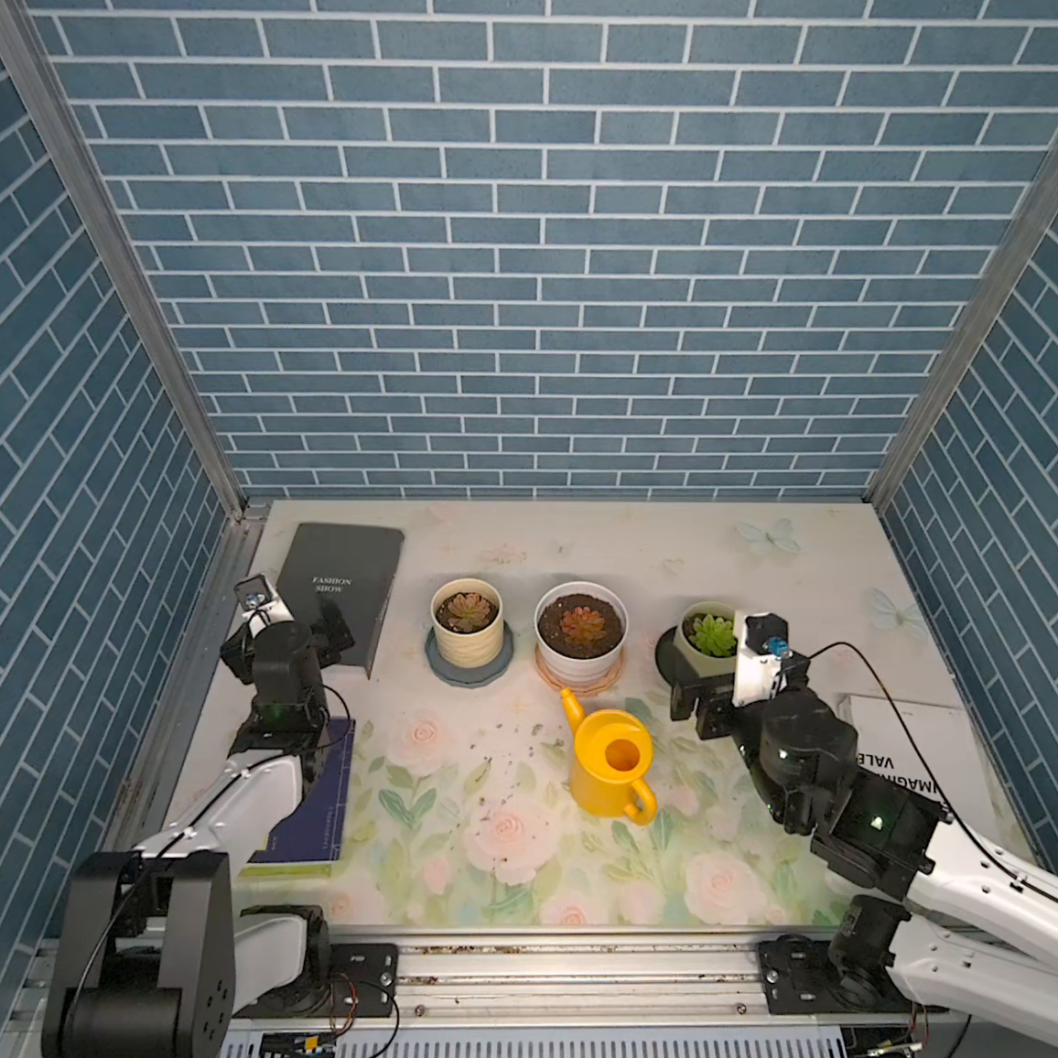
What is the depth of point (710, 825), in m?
0.860
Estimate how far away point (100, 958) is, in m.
0.414
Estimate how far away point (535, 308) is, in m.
0.977
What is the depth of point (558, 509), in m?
1.230
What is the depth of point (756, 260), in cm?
93.1
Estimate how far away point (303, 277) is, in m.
0.947
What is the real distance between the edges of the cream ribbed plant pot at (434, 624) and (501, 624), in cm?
9.8
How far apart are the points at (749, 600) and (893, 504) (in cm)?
38.1
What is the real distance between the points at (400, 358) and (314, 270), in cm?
17.1
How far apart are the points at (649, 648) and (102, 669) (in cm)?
75.9
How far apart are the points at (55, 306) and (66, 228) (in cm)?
10.5
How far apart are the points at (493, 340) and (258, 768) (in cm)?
69.5
